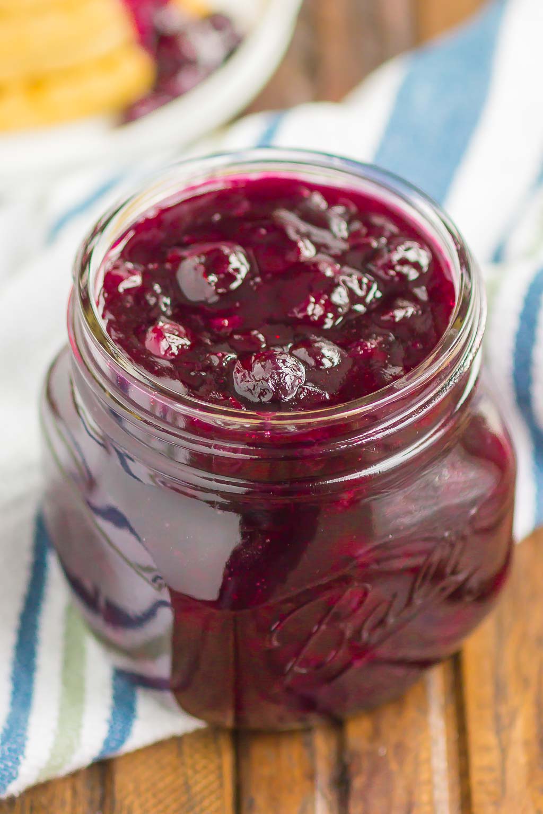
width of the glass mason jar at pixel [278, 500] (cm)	8.9
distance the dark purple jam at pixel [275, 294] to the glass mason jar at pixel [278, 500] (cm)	3.7
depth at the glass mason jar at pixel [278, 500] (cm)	27.1
